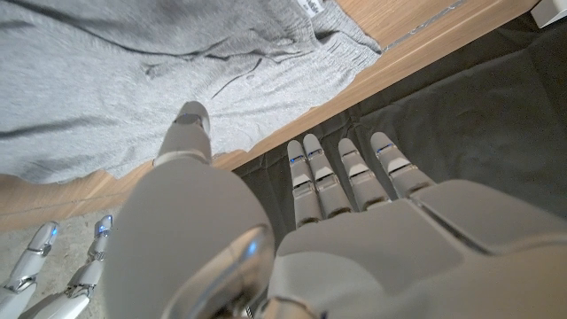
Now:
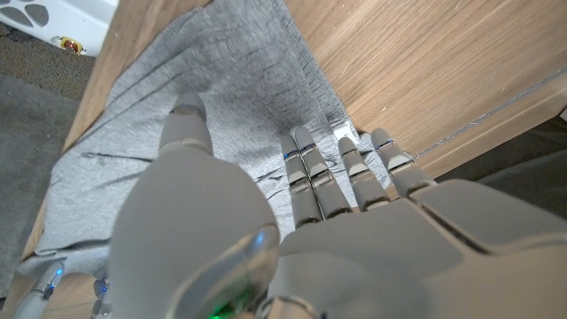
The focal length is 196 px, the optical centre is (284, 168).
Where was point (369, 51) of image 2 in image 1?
out of view
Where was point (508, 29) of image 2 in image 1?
out of view
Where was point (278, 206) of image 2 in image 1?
[233, 100]
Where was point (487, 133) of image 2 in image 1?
[461, 25]
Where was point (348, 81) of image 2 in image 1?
out of view
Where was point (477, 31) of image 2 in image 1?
out of view
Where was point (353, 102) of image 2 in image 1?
out of view
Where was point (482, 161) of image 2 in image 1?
[446, 62]
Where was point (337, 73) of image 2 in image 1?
out of view
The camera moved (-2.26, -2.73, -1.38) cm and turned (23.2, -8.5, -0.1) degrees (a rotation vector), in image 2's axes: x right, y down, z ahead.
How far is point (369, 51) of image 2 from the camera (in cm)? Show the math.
Match in image 1: out of view, so can't triangulate
Depth by eye ≈ 17.1 cm
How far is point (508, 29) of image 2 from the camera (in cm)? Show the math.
Match in image 1: out of view, so can't triangulate
Depth by eye ≈ 20.1 cm
